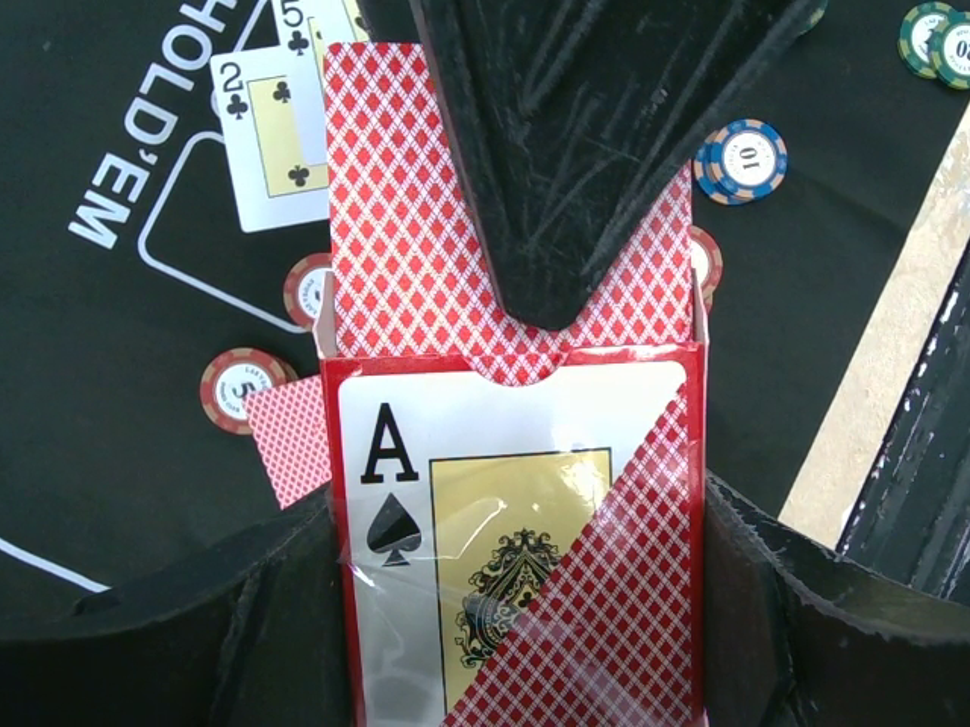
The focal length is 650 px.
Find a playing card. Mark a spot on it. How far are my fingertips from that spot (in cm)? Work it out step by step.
Where the fingertips would meet: pixel (532, 476), depth ≈ 14.8 cm
Playing card: pixel (278, 182), depth ≈ 31.7 cm
Forward = object depth - fingertip depth = 31.7 - 14.8 = 16.9 cm
Right of the fingertips ≈ -13.4 cm
Down from the fingertips ≈ -11.6 cm
Straight-line distance = √(forward² + right² + down²) = √(16.9² + (-13.4)² + (-11.6)²) = 24.5 cm
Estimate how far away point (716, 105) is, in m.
0.090
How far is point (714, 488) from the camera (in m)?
0.122
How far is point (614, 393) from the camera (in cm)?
11.4
